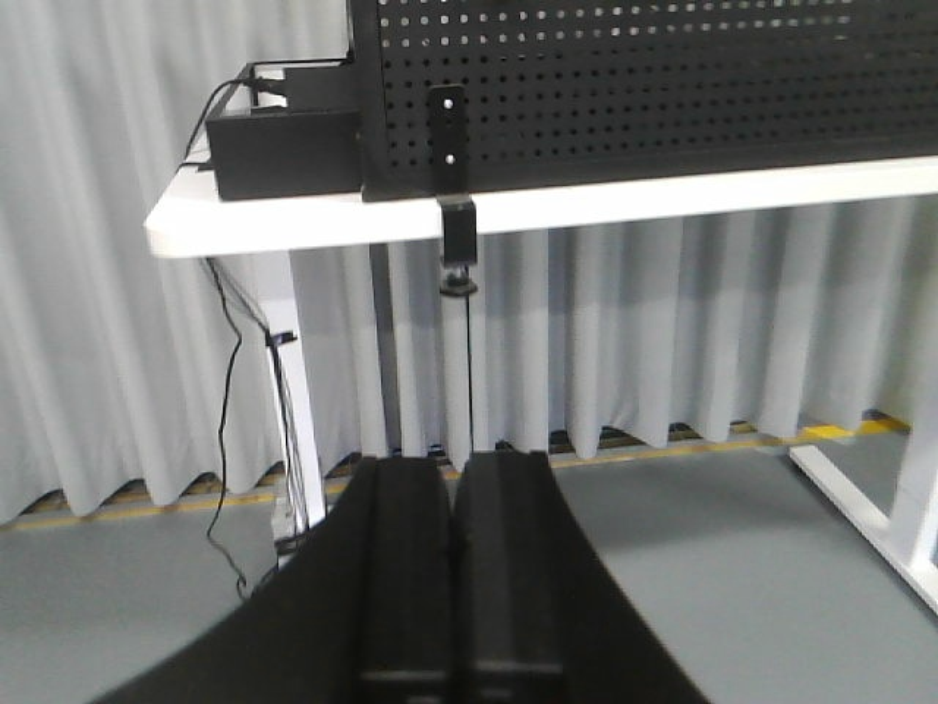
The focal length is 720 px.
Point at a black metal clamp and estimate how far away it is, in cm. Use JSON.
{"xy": [459, 242], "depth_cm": 62.5}
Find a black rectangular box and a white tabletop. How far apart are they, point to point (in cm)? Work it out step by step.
Black rectangular box: at (279, 140), depth ≈ 63.2 cm
White tabletop: at (660, 194), depth ≈ 64.9 cm
Offset across the image ≈ 34.0 cm
Depth offset = 64.9 - 63.2 = 1.7 cm
Total distance = √(offset across the image² + depth offset²) = √(34.0² + 1.7²) = 34.0 cm
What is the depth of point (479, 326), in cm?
145.0
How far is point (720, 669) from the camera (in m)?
1.170
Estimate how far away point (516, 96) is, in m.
0.615
